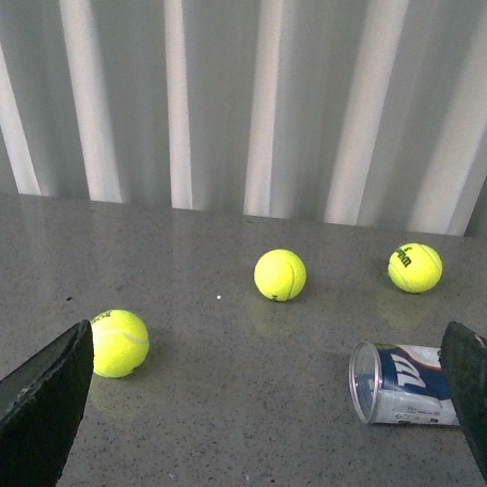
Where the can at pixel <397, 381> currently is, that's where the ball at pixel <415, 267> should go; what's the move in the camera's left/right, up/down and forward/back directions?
10 centimetres left; 9 centimetres down; 19 centimetres back
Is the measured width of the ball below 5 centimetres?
No
